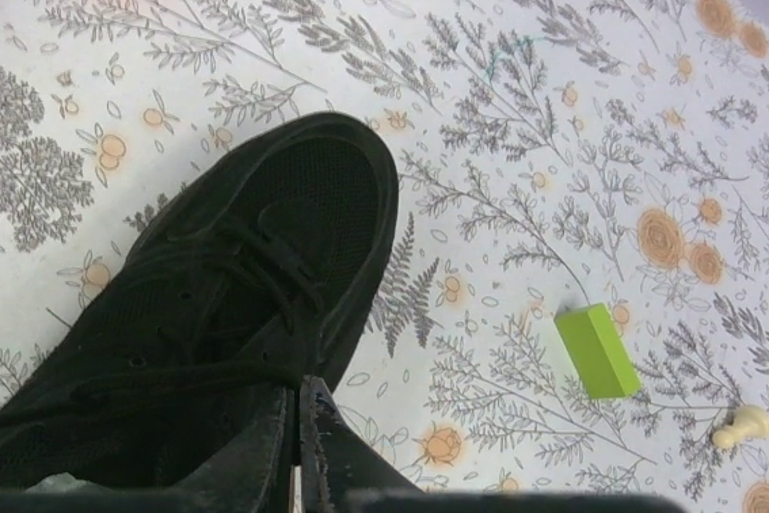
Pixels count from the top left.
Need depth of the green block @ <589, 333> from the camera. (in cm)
31.3 cm.
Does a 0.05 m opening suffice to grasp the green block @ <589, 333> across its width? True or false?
True.
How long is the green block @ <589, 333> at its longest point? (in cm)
5.1 cm.
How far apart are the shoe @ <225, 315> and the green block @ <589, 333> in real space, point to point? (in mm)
213 mm.
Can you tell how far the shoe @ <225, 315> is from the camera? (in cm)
19.9 cm.
